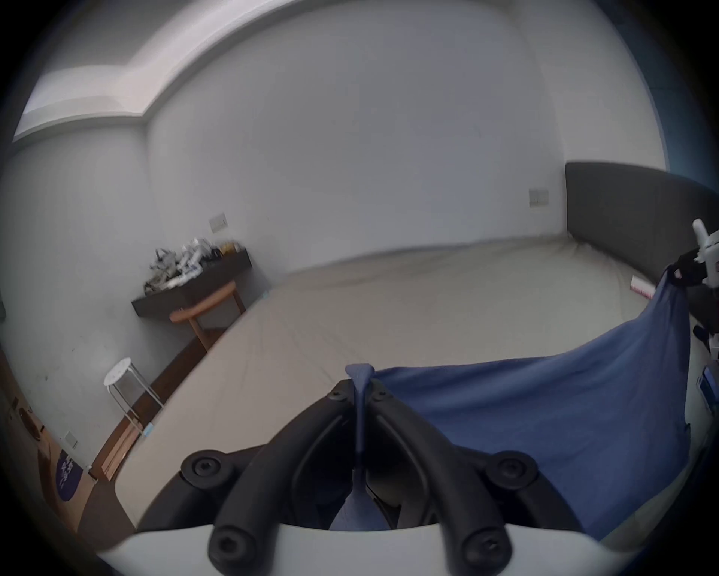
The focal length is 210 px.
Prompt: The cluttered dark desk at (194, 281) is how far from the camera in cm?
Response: 91.1 cm or so.

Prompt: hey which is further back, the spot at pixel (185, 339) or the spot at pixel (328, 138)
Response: That would be the spot at pixel (185, 339).

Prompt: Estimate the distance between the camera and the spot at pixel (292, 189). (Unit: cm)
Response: Its depth is about 114.4 cm.

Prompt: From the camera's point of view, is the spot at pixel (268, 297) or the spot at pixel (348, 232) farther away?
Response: That would be the spot at pixel (348, 232).

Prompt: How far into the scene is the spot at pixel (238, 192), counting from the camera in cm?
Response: Estimated at 117.6 cm.

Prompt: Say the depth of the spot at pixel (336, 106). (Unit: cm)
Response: 89.8 cm.

